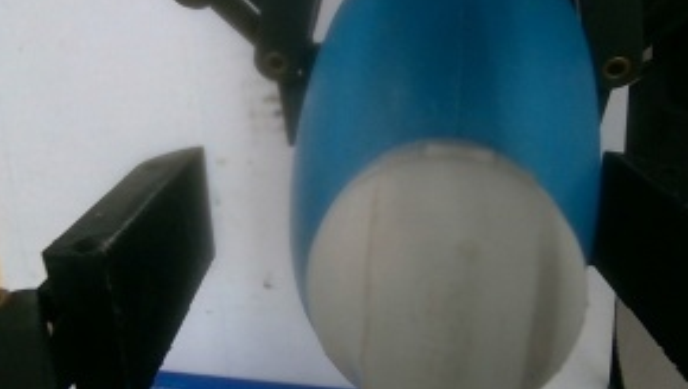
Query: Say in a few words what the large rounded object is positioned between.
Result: between the black gripper fingers
Query: At what distance from the camera does the spot at (214, 138) appear?
Result: about 0.389 m
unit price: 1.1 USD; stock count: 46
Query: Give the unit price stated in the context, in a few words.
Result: 1.1 USD
Query: Which object has the greater depth, the white cap near (440, 292) or the spot at (264, 148)?
Result: the spot at (264, 148)
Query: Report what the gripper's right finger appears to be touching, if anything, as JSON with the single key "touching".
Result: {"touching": "blue object with a white end"}
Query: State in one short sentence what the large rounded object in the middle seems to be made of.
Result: It seems to be made of smooth plastic.
